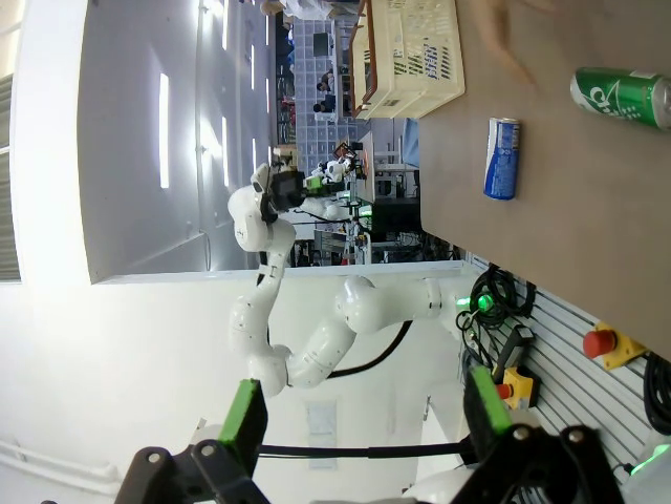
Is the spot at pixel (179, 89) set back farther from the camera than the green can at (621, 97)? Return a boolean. true
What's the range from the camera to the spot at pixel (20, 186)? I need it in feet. approximately 5.7 ft
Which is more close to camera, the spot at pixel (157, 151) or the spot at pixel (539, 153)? the spot at pixel (539, 153)
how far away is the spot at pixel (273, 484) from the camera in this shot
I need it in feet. approximately 7.5 ft
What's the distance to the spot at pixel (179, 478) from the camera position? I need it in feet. approximately 0.3 ft
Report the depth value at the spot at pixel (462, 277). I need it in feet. approximately 3.4 ft
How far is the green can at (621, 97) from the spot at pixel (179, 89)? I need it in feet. approximately 12.1 ft
